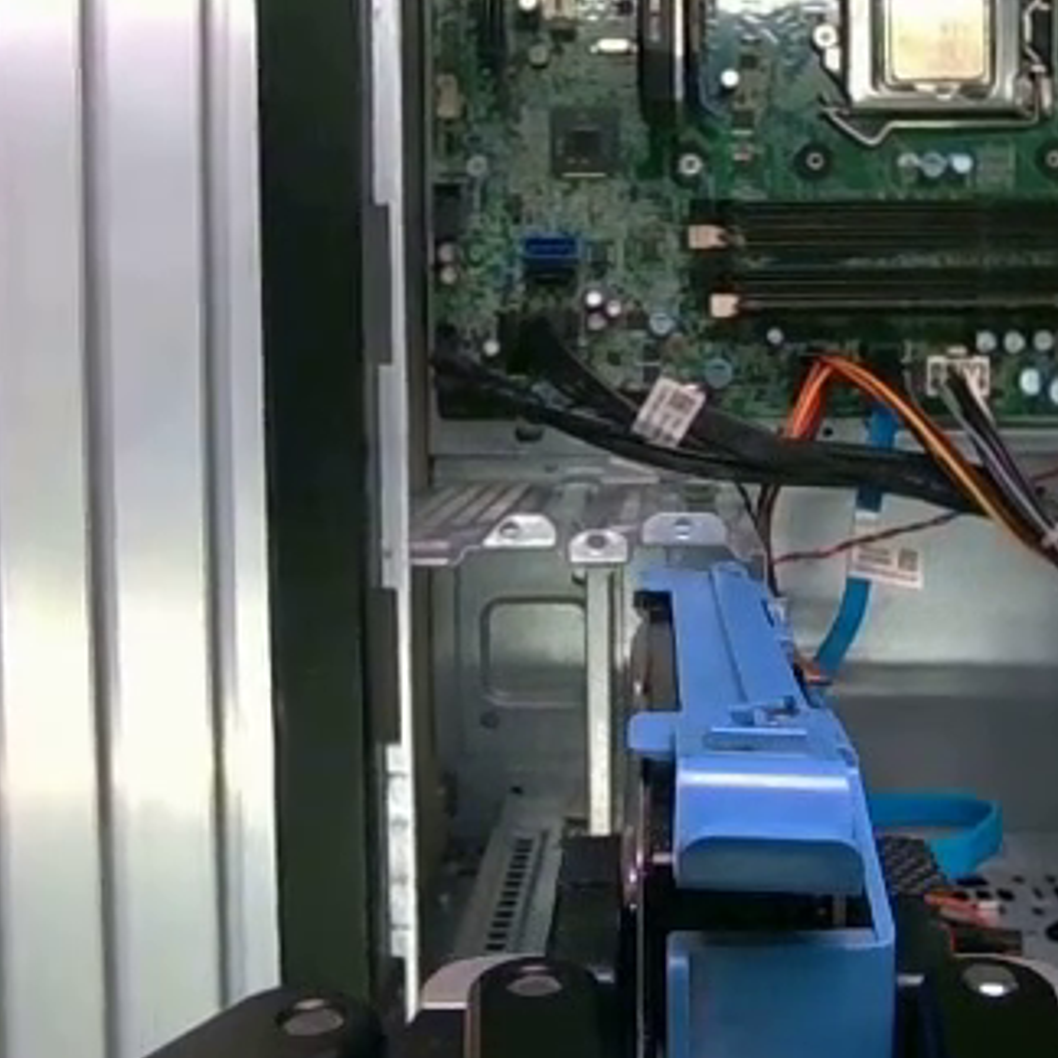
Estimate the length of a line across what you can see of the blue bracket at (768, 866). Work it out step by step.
Real size ≈ 2.0 cm
Edges: (676, 875), (877, 857)
Apparent size = sqrt((877 - 676)^2 + (875 - 857)^2) = 202 px
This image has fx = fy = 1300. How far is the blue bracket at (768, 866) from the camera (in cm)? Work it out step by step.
Distance from the camera = focal length * real size / apparent size = 1300 * 2.0 / 202 = 12.9 cm
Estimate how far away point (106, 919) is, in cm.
43.9
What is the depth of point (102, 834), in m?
0.438
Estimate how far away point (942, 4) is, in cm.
40.5
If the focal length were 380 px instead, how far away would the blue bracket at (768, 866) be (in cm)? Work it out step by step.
Distance from the camera = focal length * real size / apparent size = 380 * 2.0 / 202 = 3.8 cm
